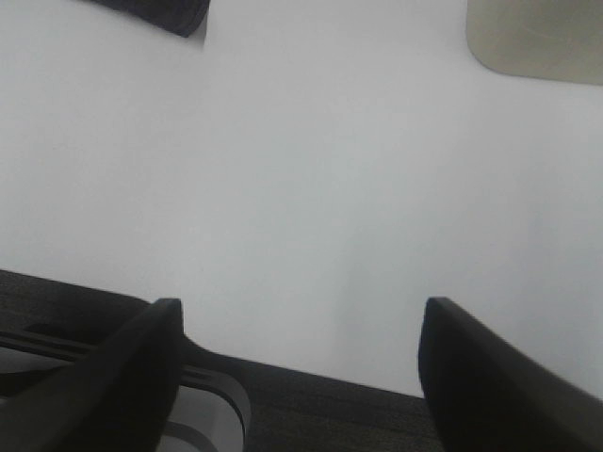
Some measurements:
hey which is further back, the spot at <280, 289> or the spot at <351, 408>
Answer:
The spot at <351, 408>
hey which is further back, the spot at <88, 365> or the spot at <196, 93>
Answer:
The spot at <196, 93>
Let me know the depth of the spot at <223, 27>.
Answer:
32.1 cm
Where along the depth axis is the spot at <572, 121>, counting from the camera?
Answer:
31.9 cm
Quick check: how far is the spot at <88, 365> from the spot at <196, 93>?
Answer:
25.6 cm
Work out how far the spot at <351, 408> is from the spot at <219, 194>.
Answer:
75.4 cm
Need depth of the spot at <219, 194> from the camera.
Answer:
30.7 cm
